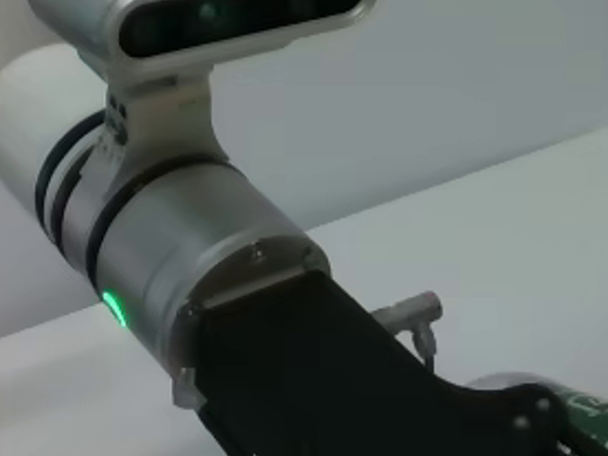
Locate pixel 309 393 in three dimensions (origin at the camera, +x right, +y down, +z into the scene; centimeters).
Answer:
(0.2, 4.2, 35.0)

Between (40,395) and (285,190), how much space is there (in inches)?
9.36

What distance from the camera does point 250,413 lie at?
354 mm

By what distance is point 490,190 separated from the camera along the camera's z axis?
891mm

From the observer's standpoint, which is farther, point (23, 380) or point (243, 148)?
point (243, 148)

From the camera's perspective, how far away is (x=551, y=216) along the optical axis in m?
0.81

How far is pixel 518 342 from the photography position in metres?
0.65

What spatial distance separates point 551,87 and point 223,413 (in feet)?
2.04

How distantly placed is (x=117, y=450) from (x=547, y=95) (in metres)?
0.43

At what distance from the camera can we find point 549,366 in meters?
0.61

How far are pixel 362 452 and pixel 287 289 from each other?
0.07 meters

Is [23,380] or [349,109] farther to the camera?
[349,109]

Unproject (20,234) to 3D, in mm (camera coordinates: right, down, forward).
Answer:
(-181, 3, 892)

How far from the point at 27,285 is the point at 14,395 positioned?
0.14 m

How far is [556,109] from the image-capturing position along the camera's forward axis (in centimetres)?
94.7

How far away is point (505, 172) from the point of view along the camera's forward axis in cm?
92.1

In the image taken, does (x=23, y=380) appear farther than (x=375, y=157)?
No

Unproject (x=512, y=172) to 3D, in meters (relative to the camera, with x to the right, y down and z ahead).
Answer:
(0.144, -0.038, 0.916)

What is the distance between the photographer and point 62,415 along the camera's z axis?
0.72m

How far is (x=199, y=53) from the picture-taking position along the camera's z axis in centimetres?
36.7

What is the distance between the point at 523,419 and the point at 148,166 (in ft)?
0.49
